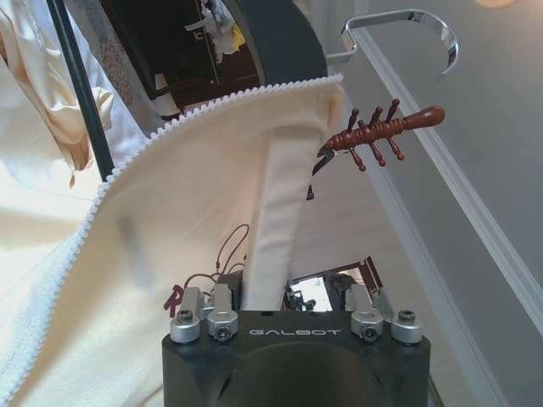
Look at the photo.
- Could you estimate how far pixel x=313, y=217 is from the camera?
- I'd estimate 3.92 m.
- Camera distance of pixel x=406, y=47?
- Roughly 3.17 m.
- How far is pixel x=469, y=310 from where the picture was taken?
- I'd say 3.03 m.
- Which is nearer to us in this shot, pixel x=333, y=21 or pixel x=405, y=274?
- Pixel x=405, y=274, I think.
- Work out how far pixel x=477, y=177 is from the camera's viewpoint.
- 2.67 m.
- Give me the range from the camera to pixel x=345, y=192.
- 4.05 m, roughly.
